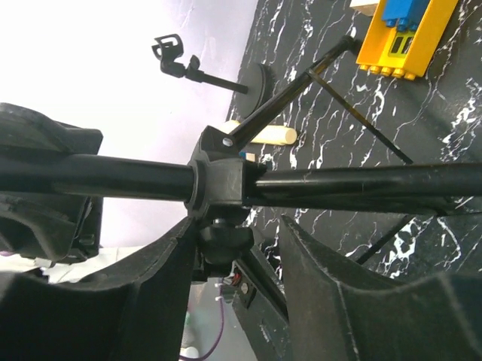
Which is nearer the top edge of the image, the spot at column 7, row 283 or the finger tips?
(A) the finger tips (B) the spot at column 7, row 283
A

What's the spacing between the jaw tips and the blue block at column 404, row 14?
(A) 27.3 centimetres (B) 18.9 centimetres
A

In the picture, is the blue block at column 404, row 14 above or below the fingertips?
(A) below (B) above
B

